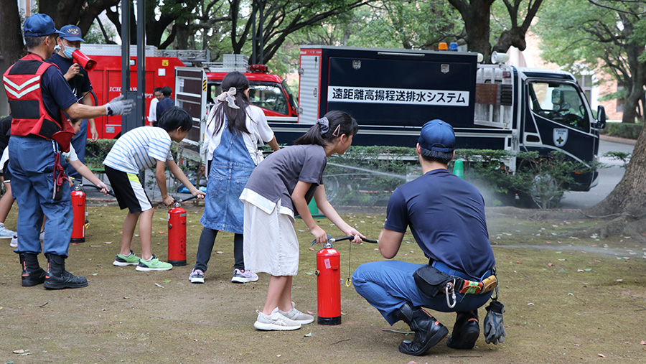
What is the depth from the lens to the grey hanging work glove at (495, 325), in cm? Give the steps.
Opposite edges: (493, 300), (495, 344)
Physical size parallel to the image plane: about 26.8 cm
Apparent size = sqrt((495 - 493)^2 + (344 - 300)^2) = 44 px
Focal length: about 630 px
Distance = focal length * physical size / apparent size = 630 * 26.8 / 44 = 383.7 cm
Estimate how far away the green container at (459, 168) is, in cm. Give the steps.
Opposite edges: (460, 158), (460, 178)
Physical size parallel to the image plane: about 30.7 cm
Apparent size = 178 - 158 = 20 px
Distance = focal length * physical size / apparent size = 630 * 30.7 / 20 = 967.0 cm
